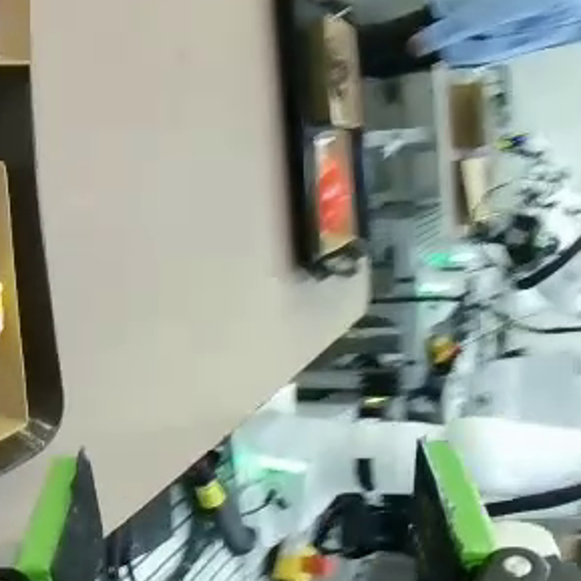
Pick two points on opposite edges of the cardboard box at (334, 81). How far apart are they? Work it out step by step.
Real size ~ 15.1 cm
Endpoints: (333, 16), (336, 125)
Apparent size = sqrt((336 - 333)**2 + (125 - 16)**2) = 109 px
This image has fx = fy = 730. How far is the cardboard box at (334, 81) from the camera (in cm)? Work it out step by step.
Distance from the camera = focal length * real size / apparent size = 730 * 15.1 / 109 = 101.1 cm
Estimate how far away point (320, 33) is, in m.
0.92
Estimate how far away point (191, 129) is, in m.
0.68
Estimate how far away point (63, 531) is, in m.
0.11
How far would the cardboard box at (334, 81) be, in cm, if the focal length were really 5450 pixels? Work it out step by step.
Distance from the camera = focal length * real size / apparent size = 5450 * 15.1 / 109 = 755.0 cm
